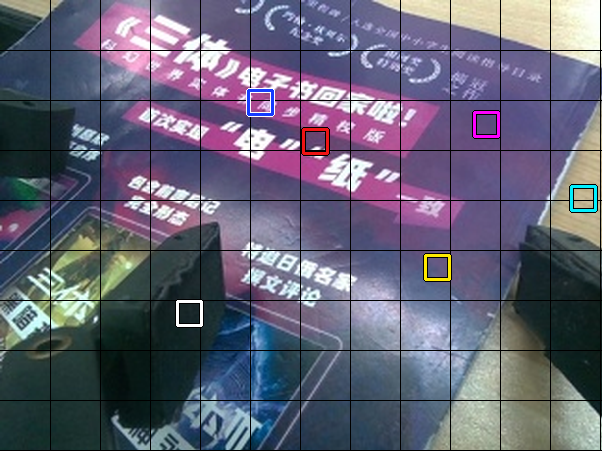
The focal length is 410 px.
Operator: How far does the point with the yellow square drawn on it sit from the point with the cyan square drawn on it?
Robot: about 0.052 m
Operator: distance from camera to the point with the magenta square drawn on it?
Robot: about 0.117 m
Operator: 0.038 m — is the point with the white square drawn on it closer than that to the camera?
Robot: nope
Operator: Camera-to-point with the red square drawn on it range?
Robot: about 0.124 m
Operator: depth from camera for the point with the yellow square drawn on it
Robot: about 0.098 m
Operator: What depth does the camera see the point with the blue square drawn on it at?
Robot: about 0.137 m
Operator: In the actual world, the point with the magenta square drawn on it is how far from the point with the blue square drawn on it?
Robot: about 0.072 m
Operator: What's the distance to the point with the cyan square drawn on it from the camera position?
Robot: about 0.109 m
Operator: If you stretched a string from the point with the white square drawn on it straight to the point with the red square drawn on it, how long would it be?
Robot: about 0.070 m
